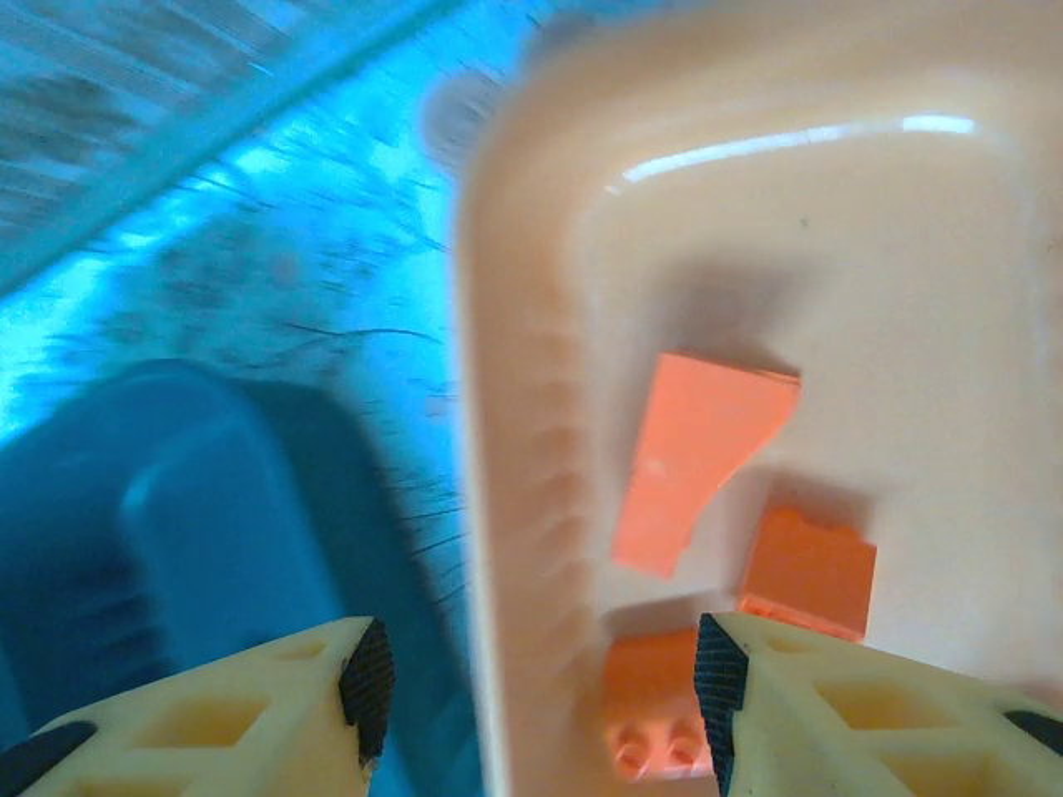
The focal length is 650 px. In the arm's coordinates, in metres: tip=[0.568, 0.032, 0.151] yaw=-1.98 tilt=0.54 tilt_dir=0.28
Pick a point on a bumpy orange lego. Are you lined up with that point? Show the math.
Bumpy orange lego: pixel (655, 729)
Going straight down, the gripper lands at: (659, 515)
Gap right in the picture ≈ -0.003 m
Gap up in the picture ≈ -0.067 m
Picture right, in the arm's axes = (cos(yaw), sin(yaw)) = (cos(-1.98), sin(-1.98)) = (-0.398, -0.917)
Picture up, in the arm's axes = (-sin(yaw), cos(yaw)) = (0.917, -0.398)
Move = gap right × picture right + gap up × picture up = -0.003 × (-0.398, -0.917) + (-0.067) × (0.917, -0.398) = (-0.060, 0.029) m
Target = tip + move = (0.568, 0.032) + (-0.060, 0.029) = (0.508, 0.061) m
Length of the move = √((-0.060)² + 0.029²) = 0.067 m
Lined up (within 0.02 m)? 0.067 ≥ 0.02, so no
